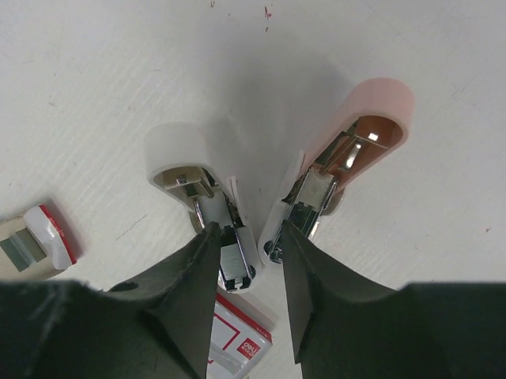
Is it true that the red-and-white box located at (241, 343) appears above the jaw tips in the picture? no
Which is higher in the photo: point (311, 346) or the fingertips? the fingertips
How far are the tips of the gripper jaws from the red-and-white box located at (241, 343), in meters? 0.072 m
